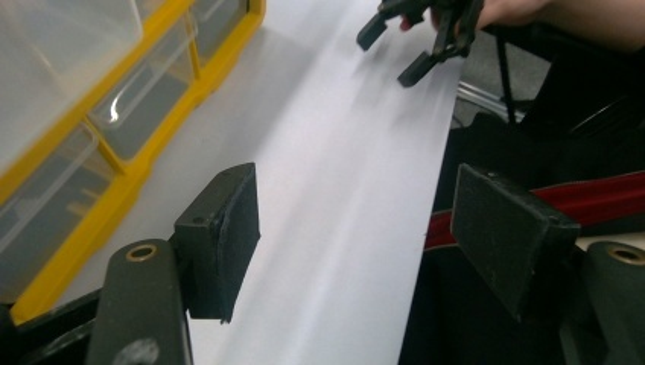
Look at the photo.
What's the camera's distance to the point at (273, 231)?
about 30.8 centimetres

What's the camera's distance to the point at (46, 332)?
about 6.1 centimetres

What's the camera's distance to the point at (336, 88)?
about 39.6 centimetres

